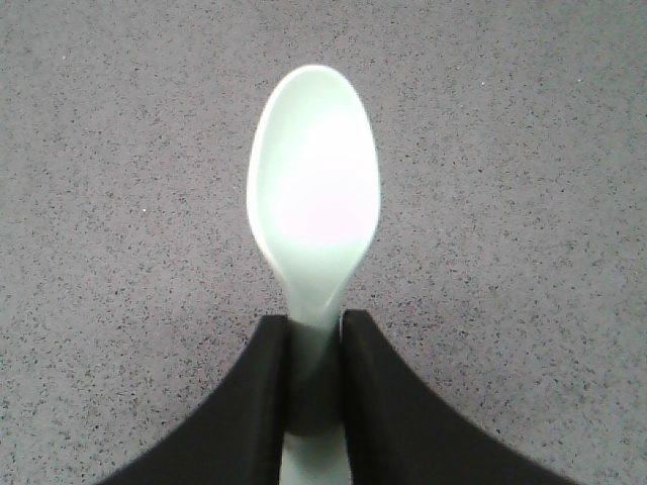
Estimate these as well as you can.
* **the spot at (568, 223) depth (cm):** 42
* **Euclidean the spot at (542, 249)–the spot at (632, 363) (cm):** 10
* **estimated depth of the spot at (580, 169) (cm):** 44
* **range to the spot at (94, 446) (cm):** 35
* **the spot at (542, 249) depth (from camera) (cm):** 41
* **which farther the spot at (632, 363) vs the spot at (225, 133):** spot at (225, 133)
